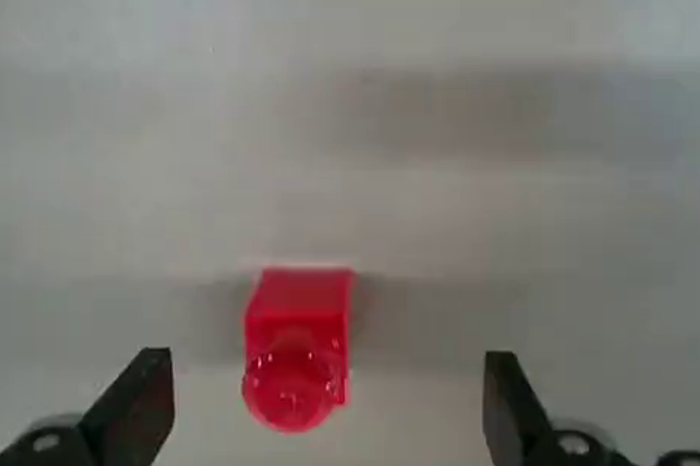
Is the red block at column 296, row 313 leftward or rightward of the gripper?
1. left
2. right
1
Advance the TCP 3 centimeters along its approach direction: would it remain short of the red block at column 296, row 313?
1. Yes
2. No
2
